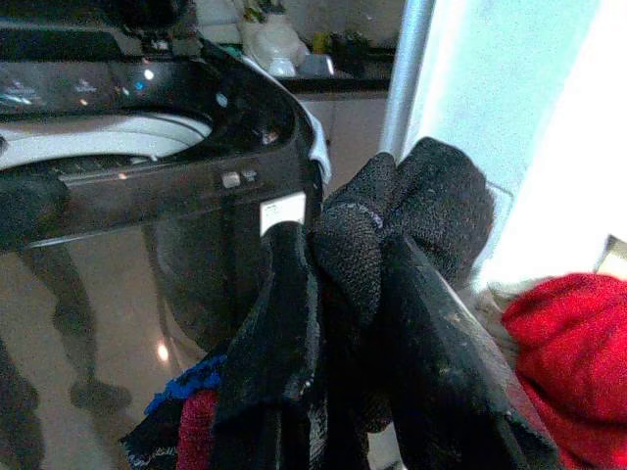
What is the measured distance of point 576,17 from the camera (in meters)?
0.25

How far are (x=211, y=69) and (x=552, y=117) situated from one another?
1.651 ft

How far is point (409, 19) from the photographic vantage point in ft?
1.17

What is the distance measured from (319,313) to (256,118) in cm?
46.0

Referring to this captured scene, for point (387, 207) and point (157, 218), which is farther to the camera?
point (157, 218)

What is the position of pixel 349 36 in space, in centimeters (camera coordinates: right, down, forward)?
(12.8, -65.8, 136.1)

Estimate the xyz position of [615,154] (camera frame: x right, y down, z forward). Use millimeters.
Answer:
(253, -62, 330)

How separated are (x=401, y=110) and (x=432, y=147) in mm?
293

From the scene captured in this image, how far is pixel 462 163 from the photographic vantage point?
11.5 centimetres

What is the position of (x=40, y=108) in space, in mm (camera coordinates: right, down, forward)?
(-432, -193, 635)

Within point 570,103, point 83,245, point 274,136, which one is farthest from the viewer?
point 274,136

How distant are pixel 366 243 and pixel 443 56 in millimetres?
317

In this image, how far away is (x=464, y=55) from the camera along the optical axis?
0.33 meters

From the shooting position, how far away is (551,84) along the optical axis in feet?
0.90

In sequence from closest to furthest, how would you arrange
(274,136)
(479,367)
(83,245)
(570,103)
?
(479,367)
(570,103)
(83,245)
(274,136)

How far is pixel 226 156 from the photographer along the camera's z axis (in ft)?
1.28

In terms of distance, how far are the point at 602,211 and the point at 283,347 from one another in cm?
42.6

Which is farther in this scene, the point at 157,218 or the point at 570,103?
the point at 157,218

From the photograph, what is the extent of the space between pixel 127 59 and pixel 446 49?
0.51m

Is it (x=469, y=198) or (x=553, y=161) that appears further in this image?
(x=553, y=161)

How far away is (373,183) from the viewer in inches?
4.12

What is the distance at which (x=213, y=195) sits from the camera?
39.4cm

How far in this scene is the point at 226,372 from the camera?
0.07 meters
